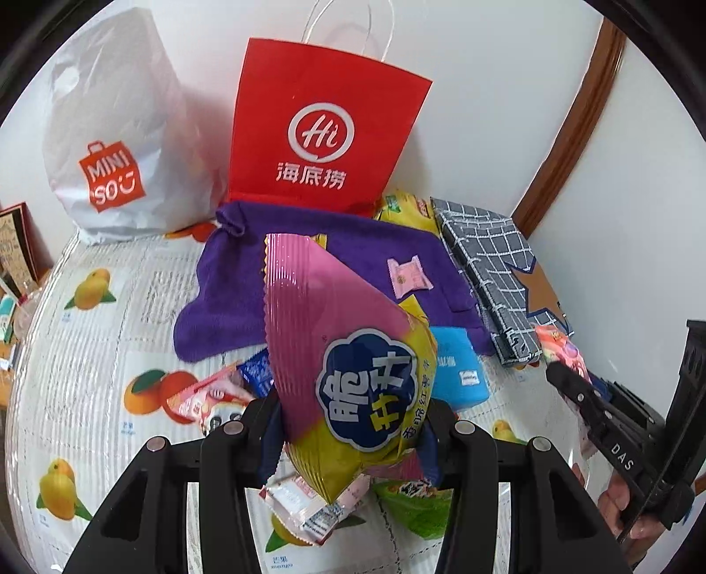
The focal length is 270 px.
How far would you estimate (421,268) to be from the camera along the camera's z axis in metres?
0.39

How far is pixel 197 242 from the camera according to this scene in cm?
32.3

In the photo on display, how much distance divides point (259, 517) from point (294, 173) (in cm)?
38.8

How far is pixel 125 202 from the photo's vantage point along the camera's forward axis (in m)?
0.23

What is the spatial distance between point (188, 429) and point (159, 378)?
0.06 meters

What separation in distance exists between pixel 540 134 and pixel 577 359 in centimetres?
60.0

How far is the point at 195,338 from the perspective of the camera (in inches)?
8.71

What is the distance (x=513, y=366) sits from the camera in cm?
33.3

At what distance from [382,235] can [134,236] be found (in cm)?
38.2

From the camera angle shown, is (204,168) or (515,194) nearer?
(204,168)

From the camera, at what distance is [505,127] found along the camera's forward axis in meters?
0.41

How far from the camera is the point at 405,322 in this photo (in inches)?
3.48

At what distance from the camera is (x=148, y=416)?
179 millimetres

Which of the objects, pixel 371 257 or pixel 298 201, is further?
pixel 371 257

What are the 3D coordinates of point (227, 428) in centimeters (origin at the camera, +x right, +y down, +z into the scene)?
(-3.8, 3.8, 7.3)

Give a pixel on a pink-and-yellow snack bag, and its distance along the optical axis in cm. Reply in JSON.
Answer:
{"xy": [349, 353], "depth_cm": 8.1}

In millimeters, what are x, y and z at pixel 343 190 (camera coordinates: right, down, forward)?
(-6, -166, 364)

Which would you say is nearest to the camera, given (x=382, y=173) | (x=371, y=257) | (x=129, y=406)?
(x=129, y=406)
